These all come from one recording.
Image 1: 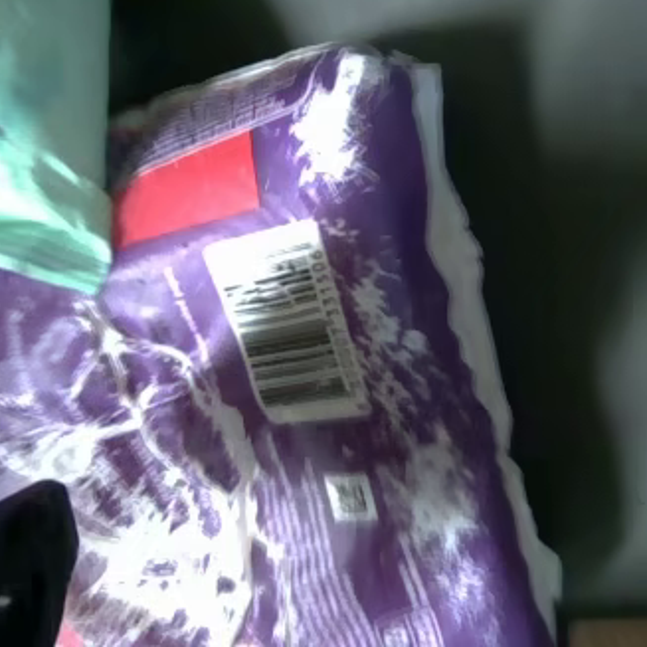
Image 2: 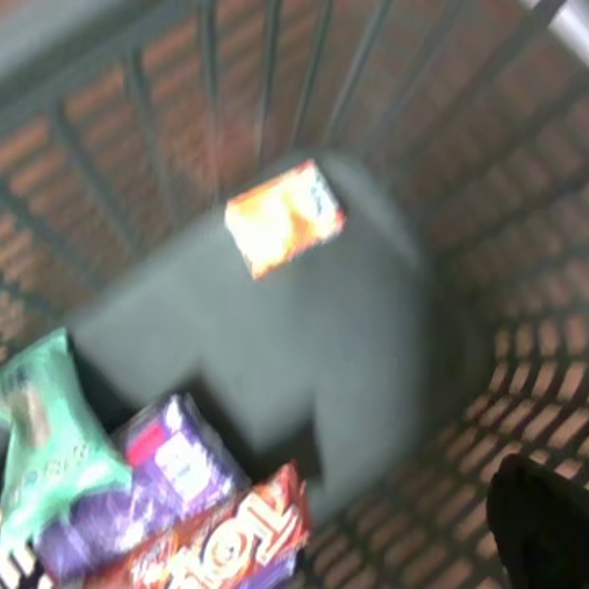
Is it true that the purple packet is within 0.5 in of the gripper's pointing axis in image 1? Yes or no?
No.
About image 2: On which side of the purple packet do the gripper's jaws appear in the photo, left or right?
right
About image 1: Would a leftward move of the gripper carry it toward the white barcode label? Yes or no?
Yes.
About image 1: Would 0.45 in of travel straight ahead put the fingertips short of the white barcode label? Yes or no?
Yes.
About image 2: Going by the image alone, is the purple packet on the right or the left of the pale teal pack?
right
